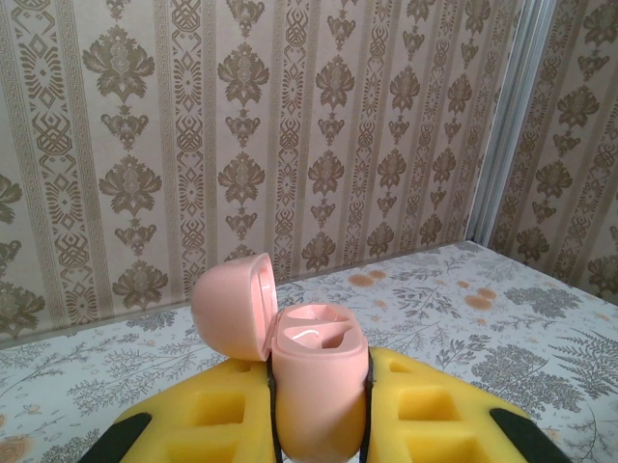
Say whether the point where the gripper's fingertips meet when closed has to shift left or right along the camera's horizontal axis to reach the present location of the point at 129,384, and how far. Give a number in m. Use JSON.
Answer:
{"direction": "left", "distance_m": 0.183}

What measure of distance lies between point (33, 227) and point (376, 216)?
20.10 inches

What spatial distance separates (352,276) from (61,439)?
1.400ft

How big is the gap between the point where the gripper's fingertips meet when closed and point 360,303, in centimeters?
46.3

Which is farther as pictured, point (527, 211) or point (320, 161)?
point (527, 211)

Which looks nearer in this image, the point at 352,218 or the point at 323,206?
the point at 323,206

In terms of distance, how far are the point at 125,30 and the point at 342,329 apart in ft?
1.435

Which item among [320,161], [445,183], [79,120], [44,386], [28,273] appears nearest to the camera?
[44,386]

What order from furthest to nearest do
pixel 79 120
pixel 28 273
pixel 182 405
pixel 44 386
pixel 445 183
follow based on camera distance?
pixel 445 183 > pixel 28 273 > pixel 79 120 > pixel 44 386 > pixel 182 405

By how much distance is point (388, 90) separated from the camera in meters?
0.603

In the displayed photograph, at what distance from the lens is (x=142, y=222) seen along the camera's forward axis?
0.473 metres

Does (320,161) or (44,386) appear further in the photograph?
(320,161)

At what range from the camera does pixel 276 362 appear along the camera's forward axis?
74 mm

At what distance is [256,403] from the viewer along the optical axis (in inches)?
2.69

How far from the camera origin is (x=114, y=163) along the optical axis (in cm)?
43.3

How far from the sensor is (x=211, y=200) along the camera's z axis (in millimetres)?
512

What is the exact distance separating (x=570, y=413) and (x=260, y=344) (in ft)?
1.472

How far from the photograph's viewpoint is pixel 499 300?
0.587 m

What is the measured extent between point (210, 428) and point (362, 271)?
1.936 ft

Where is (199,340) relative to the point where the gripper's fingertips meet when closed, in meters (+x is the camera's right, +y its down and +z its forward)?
(-0.135, 0.093, 0.348)

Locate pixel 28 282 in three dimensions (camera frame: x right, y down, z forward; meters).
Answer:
(-0.327, 0.058, 0.428)

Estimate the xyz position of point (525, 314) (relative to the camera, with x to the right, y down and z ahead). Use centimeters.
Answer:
(31.7, 12.3, 55.4)

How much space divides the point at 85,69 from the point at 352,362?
0.443 metres

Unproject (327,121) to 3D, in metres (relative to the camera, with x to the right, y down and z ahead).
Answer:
(0.023, -0.167, 0.564)

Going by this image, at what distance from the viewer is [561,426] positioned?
1.209 ft

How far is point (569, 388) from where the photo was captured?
41.9 centimetres

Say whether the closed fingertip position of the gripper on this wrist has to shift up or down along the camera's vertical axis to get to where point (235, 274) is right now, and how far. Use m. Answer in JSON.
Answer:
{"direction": "up", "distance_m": 0.026}
